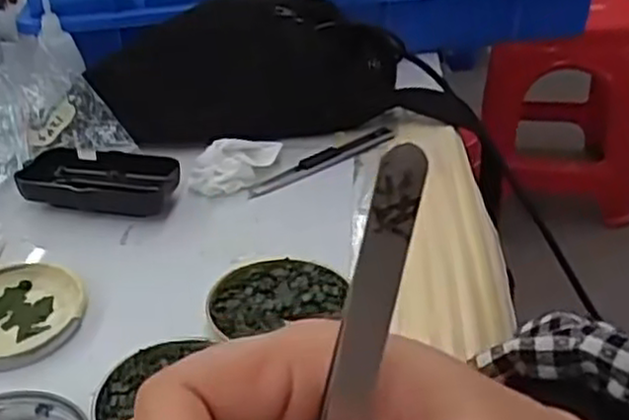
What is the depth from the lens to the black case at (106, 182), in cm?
50.9
